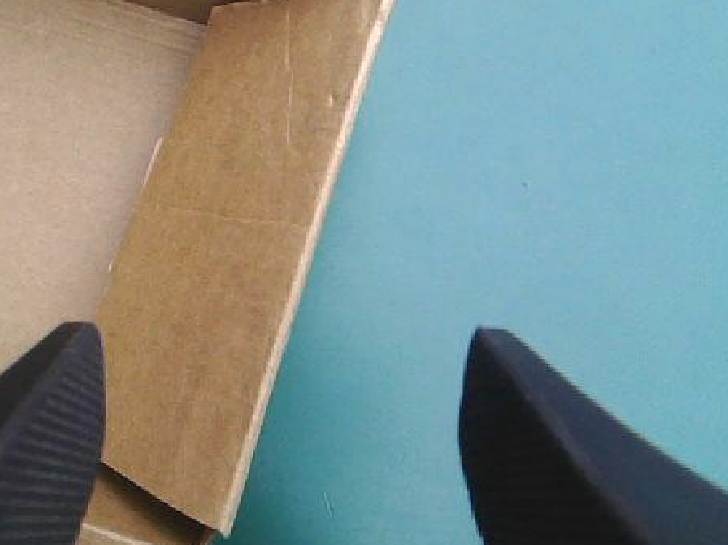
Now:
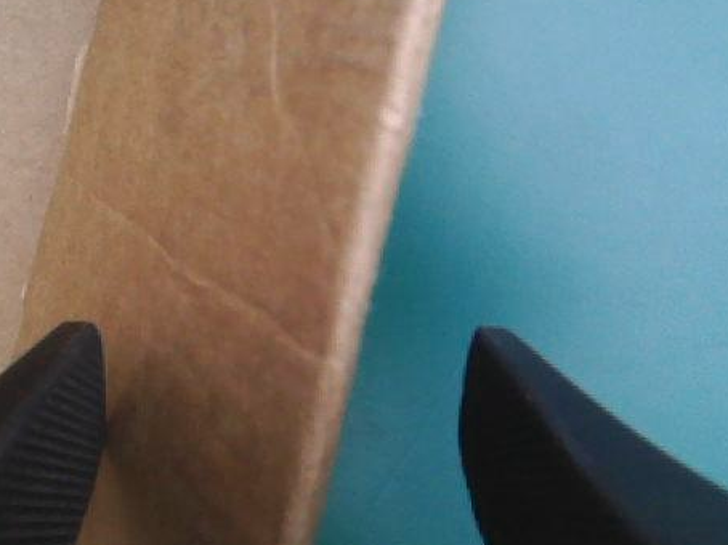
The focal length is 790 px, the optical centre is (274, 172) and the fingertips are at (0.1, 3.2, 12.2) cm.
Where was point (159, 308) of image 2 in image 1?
[221, 239]
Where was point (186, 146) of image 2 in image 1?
[237, 171]
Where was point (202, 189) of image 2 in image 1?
[248, 186]
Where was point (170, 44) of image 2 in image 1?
[227, 131]
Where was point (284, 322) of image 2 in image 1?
[292, 220]
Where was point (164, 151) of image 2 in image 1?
[223, 176]
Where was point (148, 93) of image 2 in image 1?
[211, 154]
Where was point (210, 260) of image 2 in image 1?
[253, 211]
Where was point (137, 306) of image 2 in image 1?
[206, 243]
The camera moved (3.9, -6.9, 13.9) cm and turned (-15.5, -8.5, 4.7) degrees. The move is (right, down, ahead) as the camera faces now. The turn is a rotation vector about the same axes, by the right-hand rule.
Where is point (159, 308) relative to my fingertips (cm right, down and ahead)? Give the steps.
Same point in image 1: (221, 239)
Lens distortion: small
Corrected for the turn = (221, 239) rotated by (15.5, 8.5, -4.7) degrees = (336, 23)
Parallax in y = 23 - 308 = -285 px
Pixels from centre = 23 - 172 = -149 px
Depth = (focal length × move down - pixels from centre × move ahead) / parallax = (790 × (-6.9) - (-149) × 13.9) / (-285) = (-5451 - (-2071.1)) / (-285) = -3379.9 / (-285) = 11.9 cm
Right of the camera = (x - centre x) × depth / focal length = (159 - 274) × 11.9 / 790 = -1.7 cm
Down from the camera = (y - centre y) × depth / focal length = (308 - 172) × 11.9 / 790 = 2.0 cm
From the fingertips = (right, down, depth) - fingertips = (-1.7, 2.0, 11.9) - (0.1, 3.2, 12.2) = (-1.8, -1.2, -0.3) cm
Between the fingers? maybe
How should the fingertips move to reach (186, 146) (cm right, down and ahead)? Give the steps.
Same point in image 1: (237, 171)
Lens distortion: small
Corrected for the turn = (237, 171) rotated by (15.5, 8.5, -4.7) degrees = (347, -51)
Parallax in y = -51 - 146 = -197 px
Pixels from centre = -51 - 172 = -223 px
Depth = (focal length × move down - pixels from centre × move ahead) / parallax = (790 × (-6.9) - (-223) × 13.9) / (-197) = (-5451 - (-3099.7)) / (-197) = -2351.3 / (-197) = 11.9 cm
Right of the camera = (x - centre x) × depth / focal length = (186 - 274) × 11.9 / 790 = -1.3 cm
Down from the camera = (y - centre y) × depth / focal length = (146 - 172) × 11.9 / 790 = -0.4 cm
From the fingertips = (right, down, depth) - fingertips = (-1.3, -0.4, 11.9) - (0.1, 3.2, 12.2) = (-1.4, -3.6, -0.3) cm
Between the fingers? no
